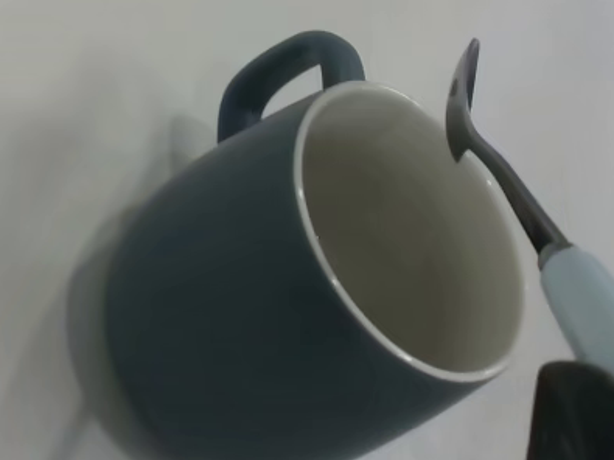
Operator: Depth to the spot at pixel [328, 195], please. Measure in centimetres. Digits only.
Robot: 28.3
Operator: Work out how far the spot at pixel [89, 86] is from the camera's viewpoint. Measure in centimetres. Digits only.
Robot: 31.1
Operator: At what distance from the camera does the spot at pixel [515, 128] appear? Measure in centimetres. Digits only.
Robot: 48.6
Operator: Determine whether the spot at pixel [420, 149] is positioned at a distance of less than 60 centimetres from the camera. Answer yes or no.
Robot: yes
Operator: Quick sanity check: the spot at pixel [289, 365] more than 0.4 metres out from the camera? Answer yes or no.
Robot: no
